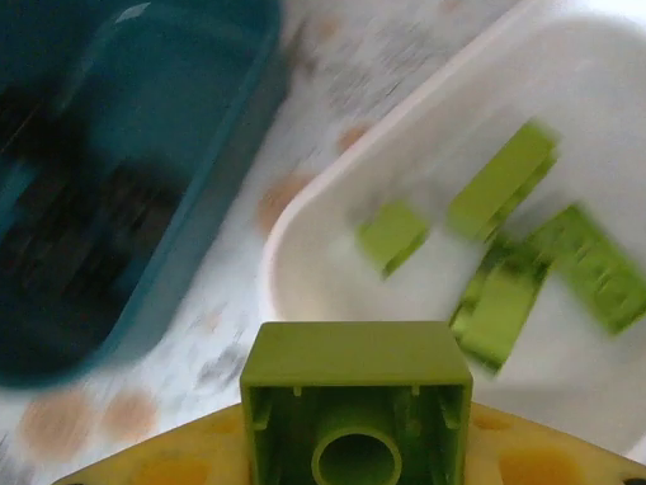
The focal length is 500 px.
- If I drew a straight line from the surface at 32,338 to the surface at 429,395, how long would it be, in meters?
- My estimate is 0.27 meters.
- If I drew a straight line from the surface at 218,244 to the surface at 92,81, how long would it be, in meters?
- My estimate is 0.14 meters.
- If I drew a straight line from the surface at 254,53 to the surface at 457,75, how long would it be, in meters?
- My estimate is 0.14 meters.
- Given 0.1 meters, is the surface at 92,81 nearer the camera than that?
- Nope
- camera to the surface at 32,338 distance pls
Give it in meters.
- About 0.28 meters from the camera.
